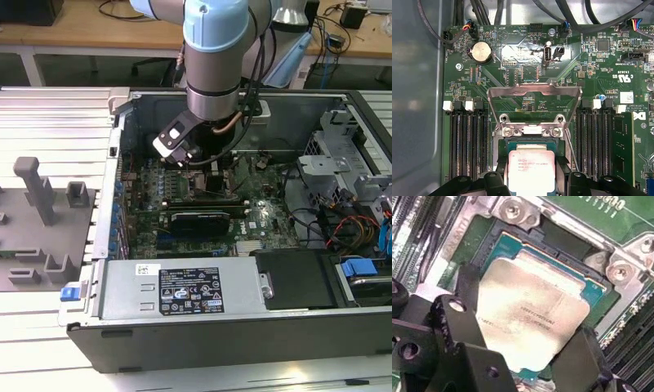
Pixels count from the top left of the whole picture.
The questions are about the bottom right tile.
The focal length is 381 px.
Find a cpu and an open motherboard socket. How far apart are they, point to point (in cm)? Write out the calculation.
Cpu: pixel (530, 305), depth ≈ 14.4 cm
Open motherboard socket: pixel (509, 200), depth ≈ 12.7 cm
Difference across the image ≈ 3.5 cm
Depth difference = 14.4 - 12.7 = 1.7 cm
Total distance = √(difference across the image² + depth difference²) = √(3.5² + 1.7²) = 3.9 cm
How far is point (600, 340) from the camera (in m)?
0.17
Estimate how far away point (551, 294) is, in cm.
14.2
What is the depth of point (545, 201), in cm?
13.1
